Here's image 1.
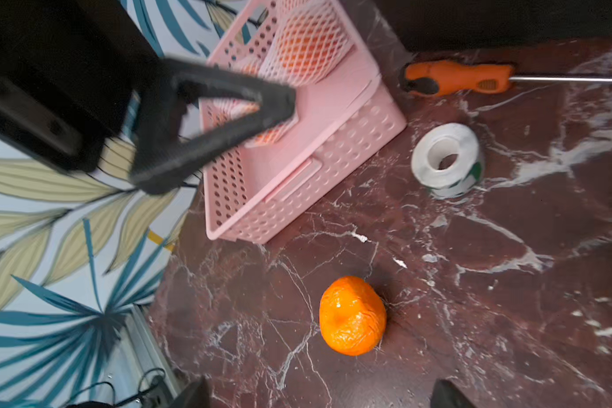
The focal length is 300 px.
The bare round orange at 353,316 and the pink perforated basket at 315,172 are 14.2 cm apart.
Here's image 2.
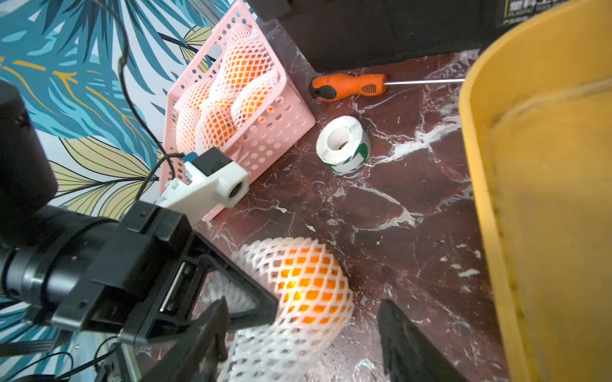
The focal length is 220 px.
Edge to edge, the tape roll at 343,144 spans 5.1 cm.
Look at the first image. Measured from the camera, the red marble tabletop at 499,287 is 22.5 cm away.
